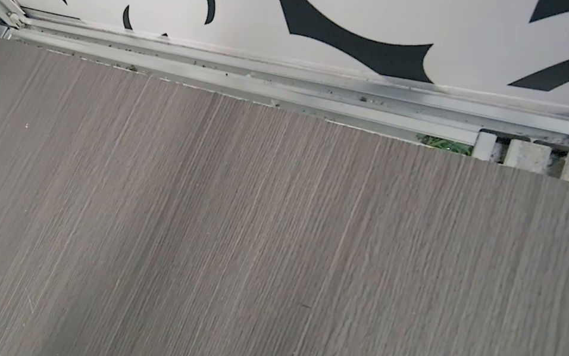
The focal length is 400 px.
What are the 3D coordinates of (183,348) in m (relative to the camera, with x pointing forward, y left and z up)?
(0.290, 0.076, -0.120)

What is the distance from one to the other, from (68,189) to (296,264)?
0.237m

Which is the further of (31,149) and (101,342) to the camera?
(31,149)

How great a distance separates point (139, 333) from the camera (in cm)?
30.0

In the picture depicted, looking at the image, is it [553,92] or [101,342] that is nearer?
[101,342]

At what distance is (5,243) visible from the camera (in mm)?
357

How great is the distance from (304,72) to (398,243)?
0.608 feet

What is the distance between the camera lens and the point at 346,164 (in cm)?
31.8

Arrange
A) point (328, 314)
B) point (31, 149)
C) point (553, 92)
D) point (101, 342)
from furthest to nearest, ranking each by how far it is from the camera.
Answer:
point (31, 149), point (553, 92), point (101, 342), point (328, 314)

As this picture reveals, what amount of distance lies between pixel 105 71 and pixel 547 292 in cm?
40.6

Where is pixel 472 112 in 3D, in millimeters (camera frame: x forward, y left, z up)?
(351, -136, 46)

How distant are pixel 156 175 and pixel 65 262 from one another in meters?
0.115

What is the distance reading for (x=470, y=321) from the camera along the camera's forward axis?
269mm

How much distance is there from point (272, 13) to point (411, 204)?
0.188 metres

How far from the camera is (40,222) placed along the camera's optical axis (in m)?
0.357

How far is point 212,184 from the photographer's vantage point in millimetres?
334

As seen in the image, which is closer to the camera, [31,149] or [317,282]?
[317,282]

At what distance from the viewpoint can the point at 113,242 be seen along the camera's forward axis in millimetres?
332

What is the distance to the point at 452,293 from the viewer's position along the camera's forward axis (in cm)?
27.6

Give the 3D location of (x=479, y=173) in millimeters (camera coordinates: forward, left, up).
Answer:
(298, -120, 2)

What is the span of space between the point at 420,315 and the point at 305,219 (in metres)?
0.091

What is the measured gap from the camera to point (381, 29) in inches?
13.05

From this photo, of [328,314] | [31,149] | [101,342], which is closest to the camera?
[328,314]
